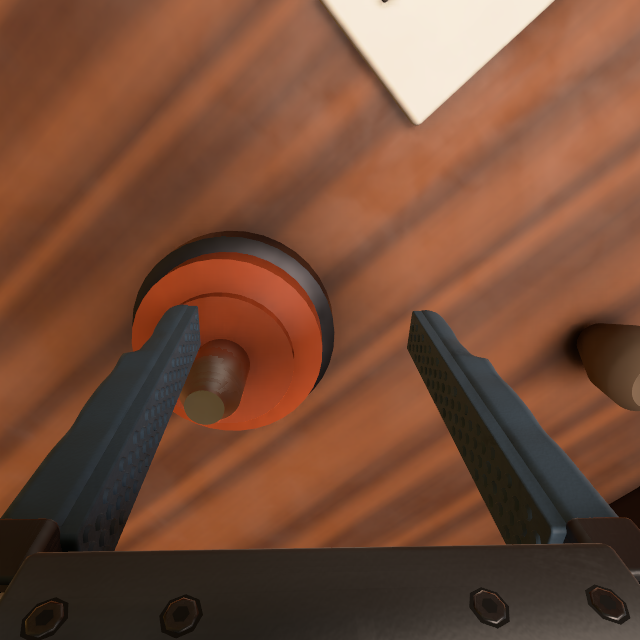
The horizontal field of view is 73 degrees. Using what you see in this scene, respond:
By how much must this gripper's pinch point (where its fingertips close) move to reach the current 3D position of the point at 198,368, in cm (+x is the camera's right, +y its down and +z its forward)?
(-4.4, 1.7, 0.9)

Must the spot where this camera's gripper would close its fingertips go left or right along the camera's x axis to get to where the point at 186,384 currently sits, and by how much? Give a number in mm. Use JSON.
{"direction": "left", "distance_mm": 49}

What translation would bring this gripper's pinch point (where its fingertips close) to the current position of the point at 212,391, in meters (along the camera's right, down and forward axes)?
(-0.037, 0.025, 0.002)

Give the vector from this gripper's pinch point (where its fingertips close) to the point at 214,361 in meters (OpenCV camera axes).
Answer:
(-0.039, 0.015, 0.014)

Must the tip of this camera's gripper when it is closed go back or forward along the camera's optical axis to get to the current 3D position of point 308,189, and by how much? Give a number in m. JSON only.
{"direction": "forward", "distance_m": 0.056}

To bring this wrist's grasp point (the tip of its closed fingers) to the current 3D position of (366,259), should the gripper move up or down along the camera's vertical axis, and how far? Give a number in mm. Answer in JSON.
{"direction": "up", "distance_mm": 36}

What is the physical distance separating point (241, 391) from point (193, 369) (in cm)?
2.2

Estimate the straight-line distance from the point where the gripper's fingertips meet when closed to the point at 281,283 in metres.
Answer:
0.04

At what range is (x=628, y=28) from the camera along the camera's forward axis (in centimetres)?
20.0

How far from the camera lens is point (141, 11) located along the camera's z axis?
0.640ft

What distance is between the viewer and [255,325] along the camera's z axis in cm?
20.0

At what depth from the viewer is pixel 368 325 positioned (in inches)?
9.97

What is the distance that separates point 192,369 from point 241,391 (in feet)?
0.07

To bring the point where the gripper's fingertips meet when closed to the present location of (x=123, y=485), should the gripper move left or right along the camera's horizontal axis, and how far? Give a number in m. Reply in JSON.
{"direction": "left", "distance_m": 0.036}

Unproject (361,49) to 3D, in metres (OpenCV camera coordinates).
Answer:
(0.019, -0.122, 0.196)

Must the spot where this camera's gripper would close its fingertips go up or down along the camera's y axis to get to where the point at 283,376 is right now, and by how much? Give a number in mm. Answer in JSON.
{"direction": "down", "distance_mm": 25}

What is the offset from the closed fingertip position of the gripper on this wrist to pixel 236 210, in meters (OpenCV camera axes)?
(-0.039, -0.061, 0.060)

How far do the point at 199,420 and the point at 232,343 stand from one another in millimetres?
41

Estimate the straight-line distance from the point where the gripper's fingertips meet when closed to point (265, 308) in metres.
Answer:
0.04

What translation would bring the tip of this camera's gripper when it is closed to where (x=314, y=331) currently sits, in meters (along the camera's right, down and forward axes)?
(0.003, 0.003, 0.047)
